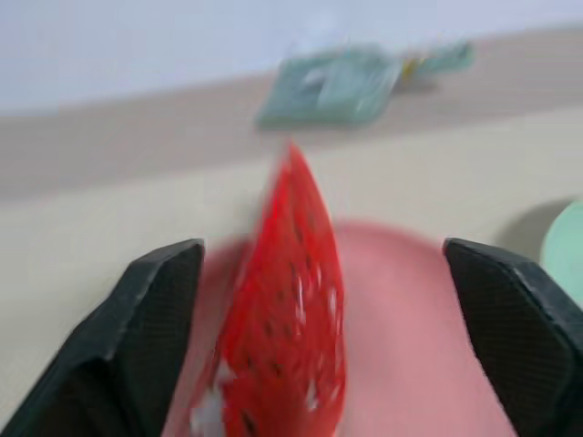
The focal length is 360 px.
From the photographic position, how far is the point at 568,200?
23.4 cm

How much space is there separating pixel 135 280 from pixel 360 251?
0.545ft

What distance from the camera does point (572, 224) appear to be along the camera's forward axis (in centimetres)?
21.6

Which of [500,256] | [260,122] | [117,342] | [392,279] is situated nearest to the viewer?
[117,342]

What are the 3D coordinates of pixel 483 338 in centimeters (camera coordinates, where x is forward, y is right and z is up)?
(8.1, 4.4, -2.7)

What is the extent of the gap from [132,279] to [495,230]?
220 millimetres

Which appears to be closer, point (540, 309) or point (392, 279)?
point (540, 309)

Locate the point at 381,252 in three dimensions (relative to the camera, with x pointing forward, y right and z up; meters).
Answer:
(0.217, 0.054, -0.020)

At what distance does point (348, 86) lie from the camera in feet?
1.281

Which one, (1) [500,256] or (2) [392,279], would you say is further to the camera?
(2) [392,279]

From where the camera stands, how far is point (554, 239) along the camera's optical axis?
0.688 ft

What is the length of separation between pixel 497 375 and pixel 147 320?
7.3 cm

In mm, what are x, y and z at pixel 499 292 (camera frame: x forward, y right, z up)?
(74, 43, -15)

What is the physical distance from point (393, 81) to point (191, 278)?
0.382 m

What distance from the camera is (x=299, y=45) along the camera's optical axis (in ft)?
1.537

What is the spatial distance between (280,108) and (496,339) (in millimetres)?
332

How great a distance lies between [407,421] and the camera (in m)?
0.145

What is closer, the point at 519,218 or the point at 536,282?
the point at 536,282

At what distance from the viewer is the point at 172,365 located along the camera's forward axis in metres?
0.076

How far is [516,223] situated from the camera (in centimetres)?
22.5

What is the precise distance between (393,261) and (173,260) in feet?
0.518

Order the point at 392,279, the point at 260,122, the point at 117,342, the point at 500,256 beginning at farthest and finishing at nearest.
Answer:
the point at 260,122
the point at 392,279
the point at 500,256
the point at 117,342

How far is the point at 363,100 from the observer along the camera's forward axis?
14.72 inches
